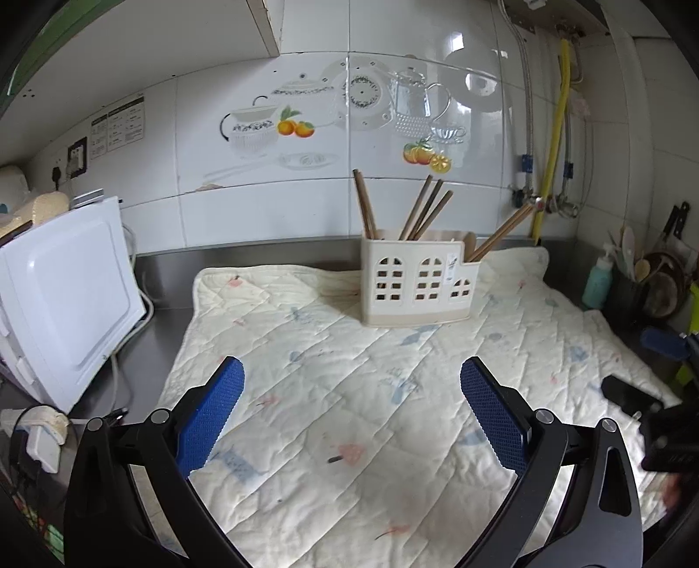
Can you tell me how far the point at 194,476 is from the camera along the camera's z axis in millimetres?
175

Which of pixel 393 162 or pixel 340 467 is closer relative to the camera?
pixel 340 467

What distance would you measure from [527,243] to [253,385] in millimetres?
625

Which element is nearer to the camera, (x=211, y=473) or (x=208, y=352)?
(x=211, y=473)

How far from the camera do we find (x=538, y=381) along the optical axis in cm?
28.6

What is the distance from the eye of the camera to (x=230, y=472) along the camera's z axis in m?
0.189

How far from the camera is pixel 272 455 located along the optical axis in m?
0.215

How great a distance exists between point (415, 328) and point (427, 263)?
0.108 metres

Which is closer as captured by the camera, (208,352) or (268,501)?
(268,501)

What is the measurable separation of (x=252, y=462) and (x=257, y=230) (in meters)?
0.392

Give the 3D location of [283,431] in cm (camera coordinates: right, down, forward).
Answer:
(-7.2, 15.5, 24.3)

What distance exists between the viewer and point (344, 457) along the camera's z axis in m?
0.219

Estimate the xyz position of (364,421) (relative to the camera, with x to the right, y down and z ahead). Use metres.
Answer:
(0.012, 0.147, 0.260)

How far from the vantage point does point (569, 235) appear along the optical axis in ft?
1.861

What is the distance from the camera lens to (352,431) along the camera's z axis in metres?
0.247

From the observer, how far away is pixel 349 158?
44.5cm

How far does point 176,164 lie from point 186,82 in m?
0.167
